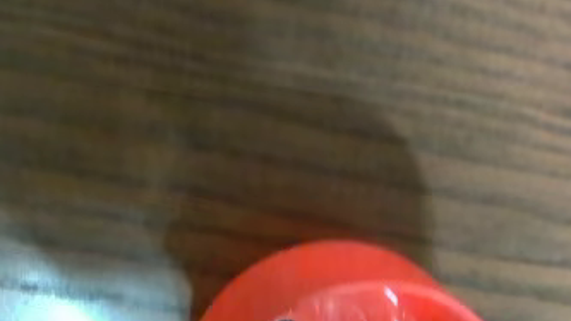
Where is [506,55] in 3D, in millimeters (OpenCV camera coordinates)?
(53, -25, 143)

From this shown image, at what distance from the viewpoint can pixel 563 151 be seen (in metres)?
0.15

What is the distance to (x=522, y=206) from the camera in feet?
0.49

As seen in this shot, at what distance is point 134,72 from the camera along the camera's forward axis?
12.0cm

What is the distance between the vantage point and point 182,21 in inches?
4.77

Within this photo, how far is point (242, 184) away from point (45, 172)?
4.5cm

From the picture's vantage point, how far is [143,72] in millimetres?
121

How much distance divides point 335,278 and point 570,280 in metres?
0.08

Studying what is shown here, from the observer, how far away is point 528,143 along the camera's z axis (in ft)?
0.49

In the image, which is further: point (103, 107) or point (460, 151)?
point (460, 151)

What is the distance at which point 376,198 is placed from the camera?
14.0cm

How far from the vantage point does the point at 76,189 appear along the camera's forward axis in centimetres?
12.1

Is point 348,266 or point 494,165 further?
point 494,165

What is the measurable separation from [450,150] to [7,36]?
0.348 feet

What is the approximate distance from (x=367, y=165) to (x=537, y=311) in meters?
0.07

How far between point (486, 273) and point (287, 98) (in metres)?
0.07

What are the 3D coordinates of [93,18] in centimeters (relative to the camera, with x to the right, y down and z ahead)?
(-4.1, -3.1, 11.6)

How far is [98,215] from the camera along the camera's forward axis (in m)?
0.12

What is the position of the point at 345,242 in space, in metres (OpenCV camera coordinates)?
(0.014, 0.020, 0.136)

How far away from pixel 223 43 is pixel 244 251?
4.9 cm

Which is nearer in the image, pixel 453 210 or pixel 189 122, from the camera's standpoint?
pixel 189 122
